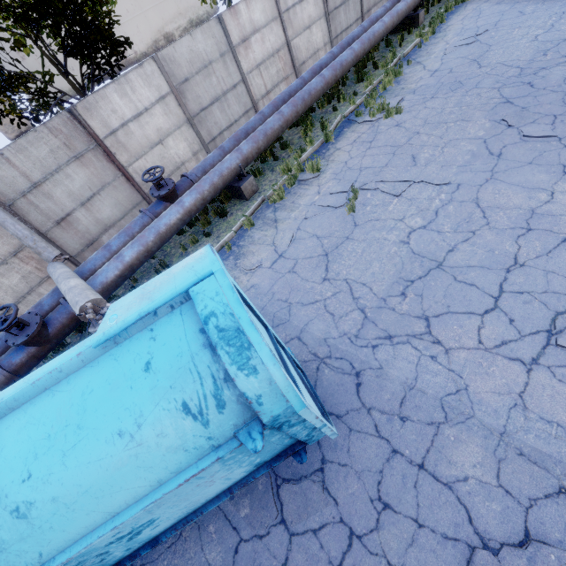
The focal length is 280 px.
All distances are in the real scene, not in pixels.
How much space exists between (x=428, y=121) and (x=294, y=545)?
9729 mm

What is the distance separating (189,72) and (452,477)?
1192 cm

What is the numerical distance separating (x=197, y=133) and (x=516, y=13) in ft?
40.4

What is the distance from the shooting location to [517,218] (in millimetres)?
5027

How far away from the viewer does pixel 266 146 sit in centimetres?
864

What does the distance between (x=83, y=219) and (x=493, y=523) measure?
10578 millimetres

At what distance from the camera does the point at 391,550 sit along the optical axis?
306 cm

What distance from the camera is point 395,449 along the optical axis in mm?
3592

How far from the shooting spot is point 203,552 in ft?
11.9

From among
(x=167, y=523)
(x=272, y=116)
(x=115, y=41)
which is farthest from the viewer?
(x=115, y=41)

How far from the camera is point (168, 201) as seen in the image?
309 inches

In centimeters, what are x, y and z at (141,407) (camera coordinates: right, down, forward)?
(-114, 100, 228)

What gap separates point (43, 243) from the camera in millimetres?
6738

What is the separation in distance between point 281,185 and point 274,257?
8.28ft

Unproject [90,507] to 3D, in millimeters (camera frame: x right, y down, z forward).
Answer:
(-1532, 1786, 2254)

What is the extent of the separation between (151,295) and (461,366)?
4029mm

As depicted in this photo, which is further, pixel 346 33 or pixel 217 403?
pixel 346 33

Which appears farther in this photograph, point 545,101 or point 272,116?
point 272,116

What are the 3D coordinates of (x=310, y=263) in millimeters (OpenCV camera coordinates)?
(604, -431, 6133)

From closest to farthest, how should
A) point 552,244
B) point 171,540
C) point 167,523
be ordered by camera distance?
point 167,523 < point 171,540 < point 552,244

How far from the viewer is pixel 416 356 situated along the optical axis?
419cm

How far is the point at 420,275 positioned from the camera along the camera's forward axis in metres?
5.01

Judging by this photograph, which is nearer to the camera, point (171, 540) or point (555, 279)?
point (171, 540)
